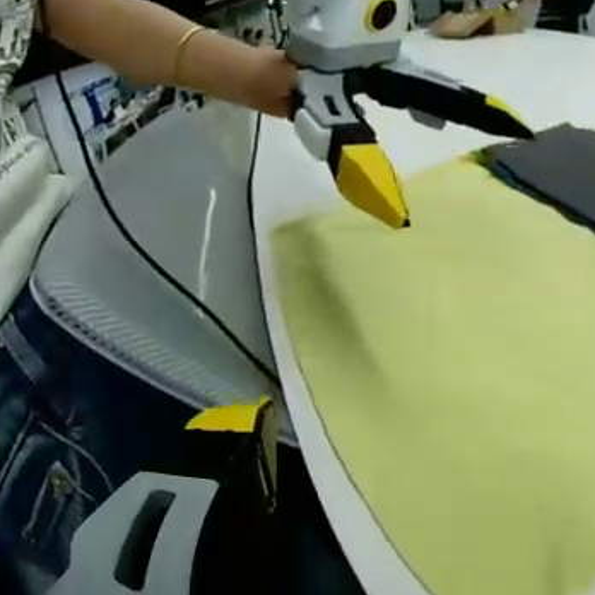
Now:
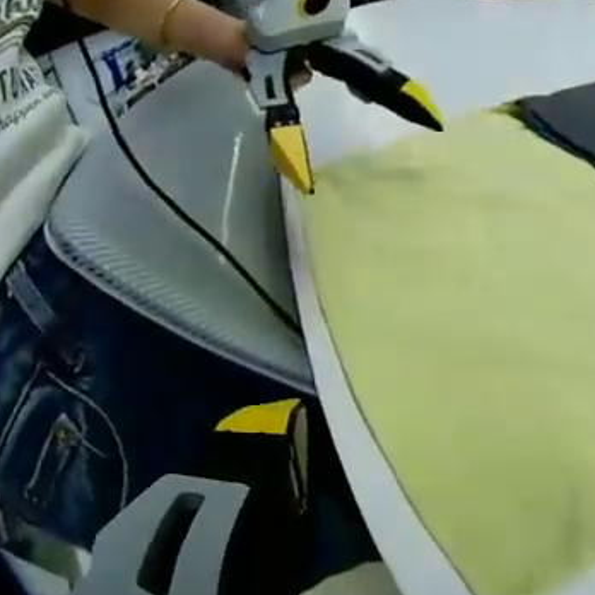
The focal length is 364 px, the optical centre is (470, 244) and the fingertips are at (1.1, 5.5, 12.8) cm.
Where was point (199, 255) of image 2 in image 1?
[176, 312]
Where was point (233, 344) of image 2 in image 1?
[215, 399]
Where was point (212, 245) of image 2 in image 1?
[190, 299]
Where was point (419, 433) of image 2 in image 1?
[398, 480]
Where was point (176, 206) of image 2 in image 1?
[154, 260]
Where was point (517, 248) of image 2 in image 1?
[484, 299]
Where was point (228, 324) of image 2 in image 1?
[209, 380]
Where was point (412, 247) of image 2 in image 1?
[382, 300]
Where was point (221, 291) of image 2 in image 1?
[200, 347]
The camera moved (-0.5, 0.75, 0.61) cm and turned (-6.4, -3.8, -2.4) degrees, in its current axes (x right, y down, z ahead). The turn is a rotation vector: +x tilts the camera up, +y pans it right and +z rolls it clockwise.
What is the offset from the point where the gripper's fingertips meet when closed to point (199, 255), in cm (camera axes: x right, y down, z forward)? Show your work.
In image 1: (176, 312)
Lens distortion: too large to triangulate
Depth by eye ≈ 17.1 cm
Right of the camera ≈ -16.0 cm
Down from the camera ≈ 0.7 cm
Offset = (right, down, depth) − fingertips = (-16.0, 0.7, 17.1) − (1.1, 5.5, 12.8) = (-17.1, -4.8, 4.3) cm
Between the fingers? no
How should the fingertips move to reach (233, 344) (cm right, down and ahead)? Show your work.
In image 1: (215, 399)
Lens distortion: too large to triangulate
Depth by eye ≈ 15.6 cm
Right of the camera ≈ -12.4 cm
Down from the camera ≈ 5.2 cm
Offset = (right, down, depth) − fingertips = (-12.4, 5.2, 15.6) − (1.1, 5.5, 12.8) = (-13.5, -0.3, 2.8) cm
Between the fingers? no
